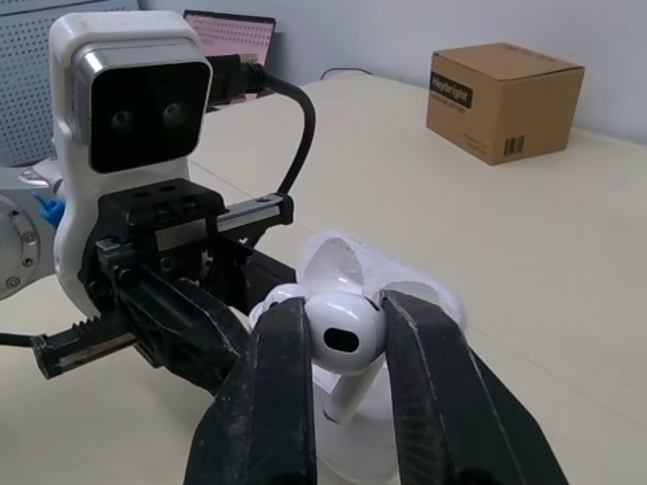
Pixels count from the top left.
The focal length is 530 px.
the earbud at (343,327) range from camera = 9.3 centimeters
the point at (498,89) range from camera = 54.8 centimeters
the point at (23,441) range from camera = 29.4 centimeters
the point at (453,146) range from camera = 63.0 centimeters
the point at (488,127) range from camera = 57.6 centimeters
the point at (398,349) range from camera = 8.4 centimeters
